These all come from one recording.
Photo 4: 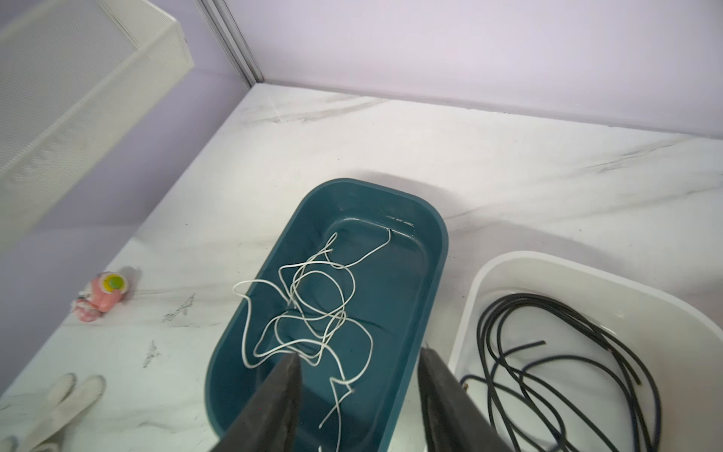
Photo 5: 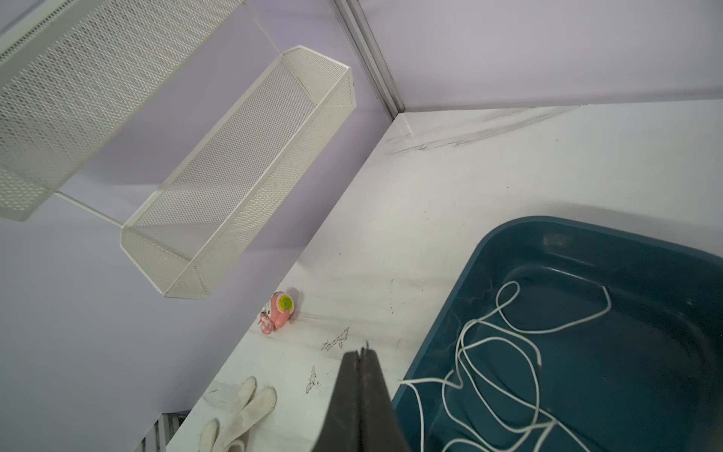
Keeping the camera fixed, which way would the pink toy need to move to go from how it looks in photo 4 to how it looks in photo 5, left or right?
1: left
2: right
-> 2
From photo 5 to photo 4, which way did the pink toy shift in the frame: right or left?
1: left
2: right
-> 1
